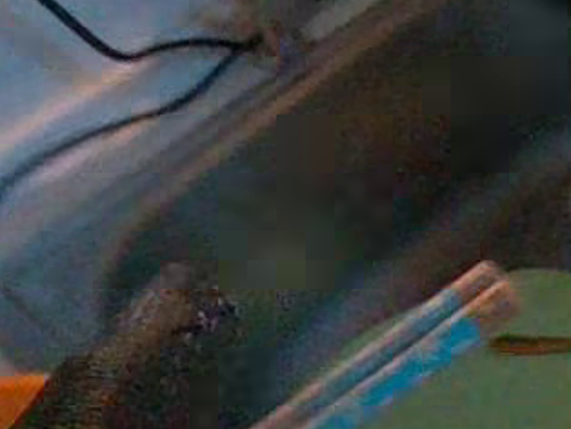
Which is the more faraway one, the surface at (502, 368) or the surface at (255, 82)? surface at (255, 82)
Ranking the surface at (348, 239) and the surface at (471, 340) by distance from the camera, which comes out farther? surface at (348, 239)
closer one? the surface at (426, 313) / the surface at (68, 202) surface at (426, 313)
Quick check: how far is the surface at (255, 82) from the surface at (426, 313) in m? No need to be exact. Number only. 0.39
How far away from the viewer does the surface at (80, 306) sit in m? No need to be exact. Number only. 0.37
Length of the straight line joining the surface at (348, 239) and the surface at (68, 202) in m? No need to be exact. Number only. 0.17
